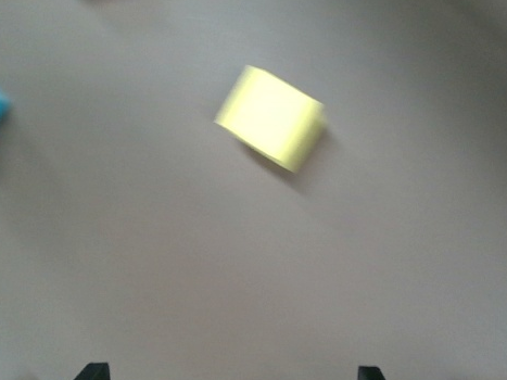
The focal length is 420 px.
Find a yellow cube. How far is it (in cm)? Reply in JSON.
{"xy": [270, 118], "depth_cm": 35.4}
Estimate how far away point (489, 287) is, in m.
0.386
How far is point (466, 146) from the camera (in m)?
0.392
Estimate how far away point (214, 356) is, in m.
0.435
